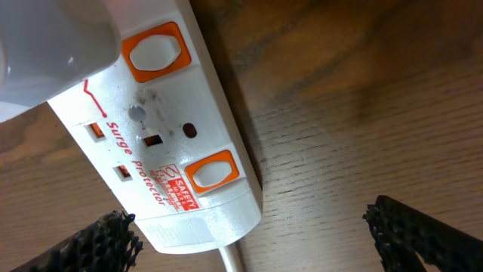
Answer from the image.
| Wrist camera up/down from the tool axis toward the white adapter | up |
| the white adapter L/R of the jaws | left |
